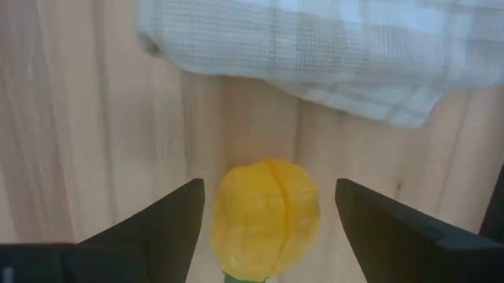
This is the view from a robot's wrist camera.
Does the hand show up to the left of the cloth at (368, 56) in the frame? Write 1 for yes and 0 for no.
1
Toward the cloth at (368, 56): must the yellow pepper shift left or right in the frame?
Right
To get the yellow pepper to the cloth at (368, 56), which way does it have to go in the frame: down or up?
Up
